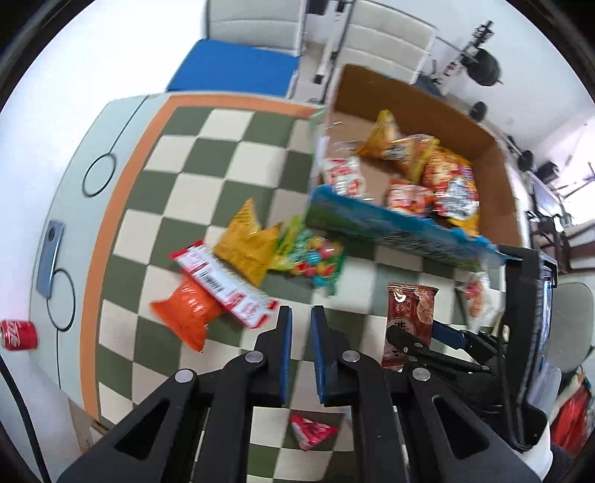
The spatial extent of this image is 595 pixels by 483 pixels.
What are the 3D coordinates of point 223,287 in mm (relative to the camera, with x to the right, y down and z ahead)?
(-91, 40, 267)

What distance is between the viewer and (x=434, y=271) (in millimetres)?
306

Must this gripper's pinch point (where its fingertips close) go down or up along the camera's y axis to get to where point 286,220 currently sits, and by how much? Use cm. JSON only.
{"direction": "up", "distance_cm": 7.9}

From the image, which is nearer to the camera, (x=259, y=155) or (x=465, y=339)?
(x=465, y=339)

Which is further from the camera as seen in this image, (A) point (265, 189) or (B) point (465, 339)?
(A) point (265, 189)

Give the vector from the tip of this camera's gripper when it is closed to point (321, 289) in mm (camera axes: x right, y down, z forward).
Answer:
(30, 9, 152)

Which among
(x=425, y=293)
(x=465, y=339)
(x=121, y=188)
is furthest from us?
(x=121, y=188)

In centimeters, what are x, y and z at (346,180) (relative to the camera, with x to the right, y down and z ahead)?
(6.8, -10.4, 30.3)

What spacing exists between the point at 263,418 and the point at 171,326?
16.7 centimetres

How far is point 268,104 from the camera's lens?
342mm

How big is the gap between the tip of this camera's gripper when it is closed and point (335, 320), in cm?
16.1

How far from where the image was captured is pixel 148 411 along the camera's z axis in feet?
0.155

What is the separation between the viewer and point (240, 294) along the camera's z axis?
0.886 feet

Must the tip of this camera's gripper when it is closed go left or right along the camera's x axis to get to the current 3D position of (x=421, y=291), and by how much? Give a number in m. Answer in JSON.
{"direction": "right", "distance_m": 0.129}

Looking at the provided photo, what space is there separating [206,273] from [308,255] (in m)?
0.130

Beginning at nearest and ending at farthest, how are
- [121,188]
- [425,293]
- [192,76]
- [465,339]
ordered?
[465,339] → [425,293] → [121,188] → [192,76]

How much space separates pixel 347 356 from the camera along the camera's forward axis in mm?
73

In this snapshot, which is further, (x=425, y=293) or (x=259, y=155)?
(x=259, y=155)

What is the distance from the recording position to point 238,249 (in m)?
0.276

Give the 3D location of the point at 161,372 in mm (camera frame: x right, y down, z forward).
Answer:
(-187, 162, 241)

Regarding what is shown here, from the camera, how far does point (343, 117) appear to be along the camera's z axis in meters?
0.343

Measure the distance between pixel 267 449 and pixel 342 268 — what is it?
0.286m

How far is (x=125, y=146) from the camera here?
0.997 ft

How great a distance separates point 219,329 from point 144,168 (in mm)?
287

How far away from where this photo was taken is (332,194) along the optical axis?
0.203 metres

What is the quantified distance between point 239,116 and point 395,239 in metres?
0.317

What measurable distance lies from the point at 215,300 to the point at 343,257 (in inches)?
6.73
